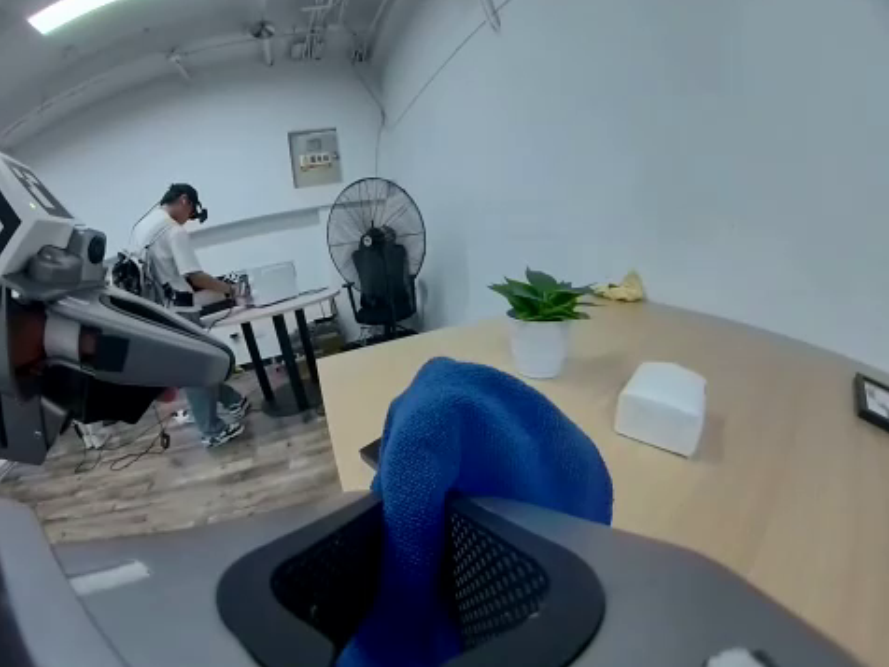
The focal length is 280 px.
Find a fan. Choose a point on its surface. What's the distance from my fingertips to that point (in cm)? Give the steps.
Where the fingertips would meet: at (403, 485), depth ≈ 10.7 cm
Fan: at (374, 223), depth ≈ 194.1 cm
Ahead = object depth − fingertip depth = 194.1 − 10.7 = 183.4 cm
Right of the fingertips ≈ -33.2 cm
Down from the fingertips ≈ -100.3 cm
Distance = √(ahead² + right² + down²) = √(183.4² + (-33.2)² + (-100.3)²) = 211.7 cm
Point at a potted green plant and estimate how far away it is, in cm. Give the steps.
Position in the image: (544, 305)
Edge pixels: (511, 332), (580, 309)
Apparent size = √((580 − 511)² + (332 − 309)²) = 73 px
True size ≈ 10.0 cm
Depth = focal length × true size ÷ apparent size = 280 × 10.0 ÷ 73 = 38.4 cm
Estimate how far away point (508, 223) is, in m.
1.33
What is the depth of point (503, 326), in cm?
68.3
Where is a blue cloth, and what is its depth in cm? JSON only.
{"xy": [475, 432], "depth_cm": 10.3}
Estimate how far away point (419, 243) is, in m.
2.10
